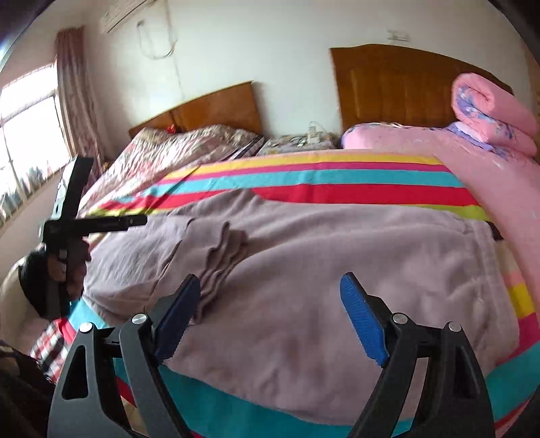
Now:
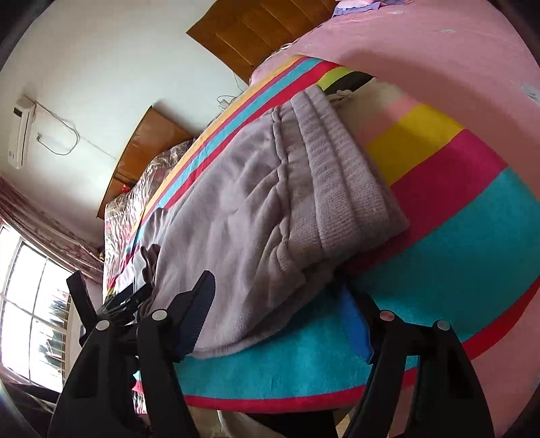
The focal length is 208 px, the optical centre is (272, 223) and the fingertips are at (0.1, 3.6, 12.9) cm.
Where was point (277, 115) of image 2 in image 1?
[465, 229]
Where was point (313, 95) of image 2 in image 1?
[488, 234]
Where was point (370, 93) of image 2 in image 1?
[502, 252]
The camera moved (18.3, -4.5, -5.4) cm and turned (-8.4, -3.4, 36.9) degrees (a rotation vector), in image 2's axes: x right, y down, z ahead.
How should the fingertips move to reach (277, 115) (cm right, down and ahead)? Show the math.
In image 1: (465, 229)
Lens distortion: too large to triangulate
Depth ≈ 20.5 cm
Right of the camera ≈ 0.6 cm
Down from the camera ≈ -11.7 cm
From the fingertips = (right, down, depth) − fingertips = (0.6, -11.7, 20.5) − (0.1, 3.6, 12.9) = (0.5, -15.3, 7.6) cm
Between the fingers? no
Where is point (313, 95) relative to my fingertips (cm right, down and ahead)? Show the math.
In image 1: (488, 234)
Lens distortion: too large to triangulate
Depth ≈ 19.0 cm
Right of the camera ≈ 4.4 cm
Down from the camera ≈ -13.7 cm
From the fingertips = (right, down, depth) − fingertips = (4.4, -13.7, 19.0) − (0.1, 3.6, 12.9) = (4.3, -17.3, 6.1) cm
Between the fingers? no
